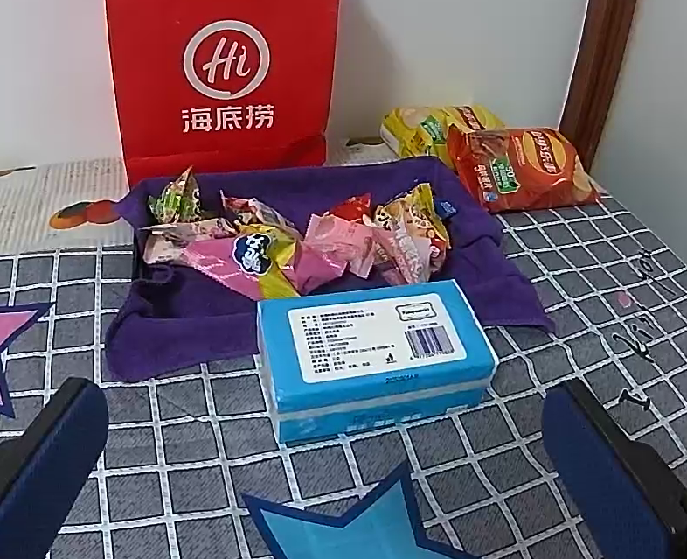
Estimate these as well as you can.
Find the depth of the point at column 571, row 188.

roughly 60.9 cm

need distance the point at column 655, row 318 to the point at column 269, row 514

roughly 41.1 cm

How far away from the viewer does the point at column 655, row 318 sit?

roughly 48.2 cm

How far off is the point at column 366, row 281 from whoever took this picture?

roughly 48.7 cm

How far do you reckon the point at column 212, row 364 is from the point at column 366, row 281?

roughly 16.0 cm

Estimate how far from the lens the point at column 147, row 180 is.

roughly 51.9 cm

